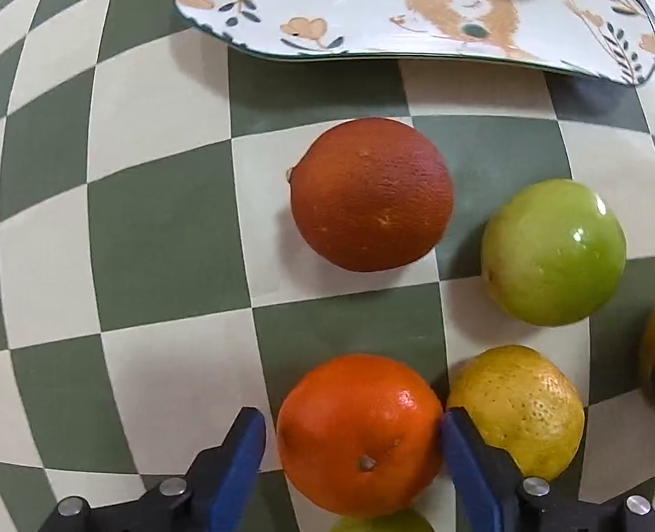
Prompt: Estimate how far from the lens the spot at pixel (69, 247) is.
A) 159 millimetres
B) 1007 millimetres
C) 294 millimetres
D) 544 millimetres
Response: A)

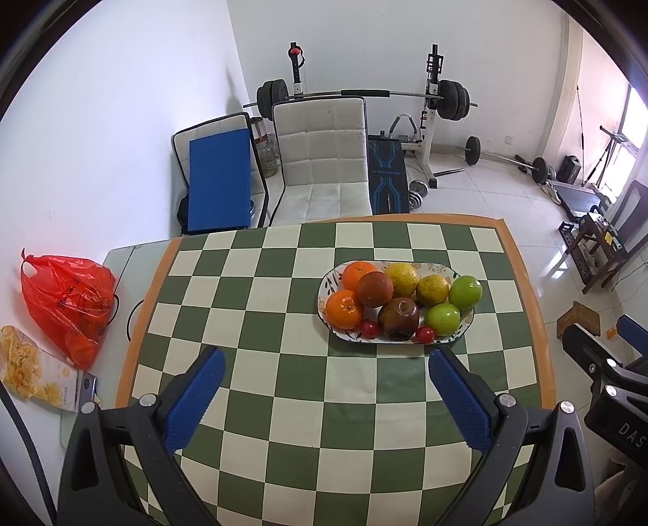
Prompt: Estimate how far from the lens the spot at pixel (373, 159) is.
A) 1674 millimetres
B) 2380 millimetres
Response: A)

